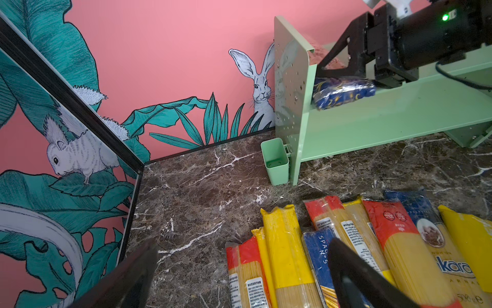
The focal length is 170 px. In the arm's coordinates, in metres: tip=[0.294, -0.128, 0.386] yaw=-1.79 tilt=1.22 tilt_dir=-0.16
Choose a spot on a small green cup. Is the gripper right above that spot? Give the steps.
Small green cup: at (275, 158)
Going straight down, the gripper lands at: (266, 300)
Offset right in the image ≈ 0.061 m
Offset up in the image ≈ 0.305 m
Image right, in the arm's axes = (cos(yaw), sin(yaw)) = (cos(-1.79), sin(-1.79)) = (-0.217, -0.976)
Image up, in the arm's axes = (-sin(yaw), cos(yaw)) = (0.976, -0.217)
Move = offset right × image right + offset up × image up = 0.061 × (-0.217, -0.976) + 0.305 × (0.976, -0.217) = (0.284, -0.126) m
Target = tip + move = (0.294, -0.128) + (0.284, -0.126) = (0.578, -0.254) m
Length of the move = √(0.284² + (-0.126)²) = 0.311 m
Lined up (within 0.02 m)? 0.311 ≥ 0.02, so no
